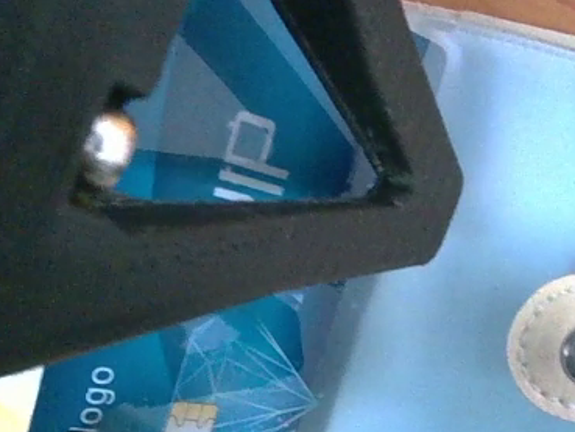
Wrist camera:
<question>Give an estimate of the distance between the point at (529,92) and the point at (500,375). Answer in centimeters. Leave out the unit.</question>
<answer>5</answer>
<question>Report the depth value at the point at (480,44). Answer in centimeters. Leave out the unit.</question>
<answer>12</answer>
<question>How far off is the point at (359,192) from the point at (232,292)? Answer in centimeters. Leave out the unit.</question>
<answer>6</answer>
